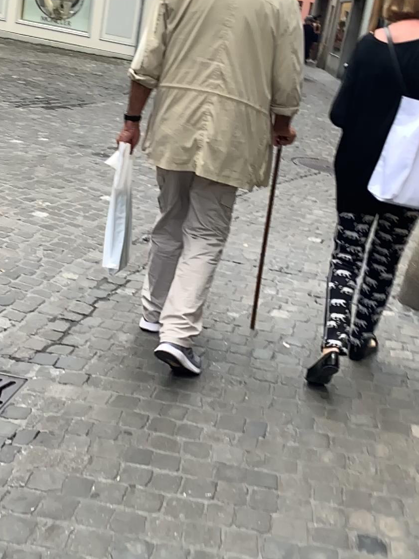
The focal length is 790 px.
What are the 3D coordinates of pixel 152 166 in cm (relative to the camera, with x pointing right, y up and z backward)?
(-21, 42, -292)

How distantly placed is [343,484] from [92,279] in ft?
5.88

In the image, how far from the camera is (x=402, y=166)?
271 centimetres

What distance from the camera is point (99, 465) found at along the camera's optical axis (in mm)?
2377

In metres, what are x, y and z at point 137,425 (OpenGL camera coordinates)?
(-0.24, -0.47, -2.63)

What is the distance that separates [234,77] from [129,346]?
3.75 feet

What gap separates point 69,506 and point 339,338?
1.23 metres

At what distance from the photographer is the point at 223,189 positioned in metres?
2.98

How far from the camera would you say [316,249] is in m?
4.87

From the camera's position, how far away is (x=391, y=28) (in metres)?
2.78

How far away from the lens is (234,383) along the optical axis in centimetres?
300

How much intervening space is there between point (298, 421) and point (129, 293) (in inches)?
47.4

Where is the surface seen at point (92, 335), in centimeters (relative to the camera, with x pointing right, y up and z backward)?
(-47, -22, -323)

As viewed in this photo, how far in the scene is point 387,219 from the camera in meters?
3.02

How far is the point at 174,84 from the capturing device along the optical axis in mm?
2776

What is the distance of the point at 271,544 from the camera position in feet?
6.99
